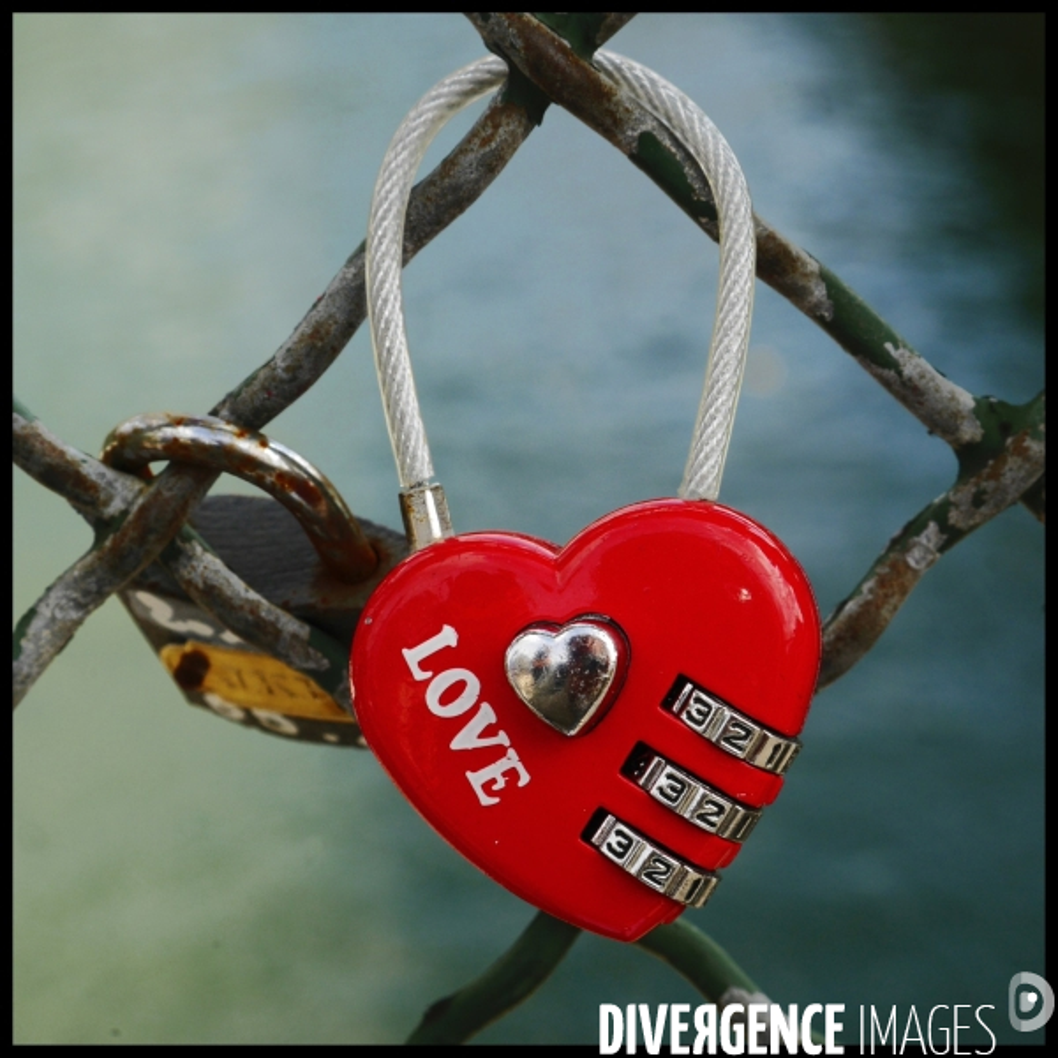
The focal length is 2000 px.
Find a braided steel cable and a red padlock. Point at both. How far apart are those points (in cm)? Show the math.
Braided steel cable: pixel (727, 288), depth ≈ 16.6 cm
Red padlock: pixel (591, 632), depth ≈ 16.2 cm
Offset across the image ≈ 3.1 cm
Depth offset = 16.6 − 16.2 = 0.4 cm
Straight-line distance = √(offset across the image² + depth offset²) = √(3.1² + 0.4²) = 3.1 cm
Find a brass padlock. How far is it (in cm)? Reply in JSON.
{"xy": [270, 563], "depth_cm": 20.2}
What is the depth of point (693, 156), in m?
0.17
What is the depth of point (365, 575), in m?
0.20
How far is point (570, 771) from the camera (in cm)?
16.6
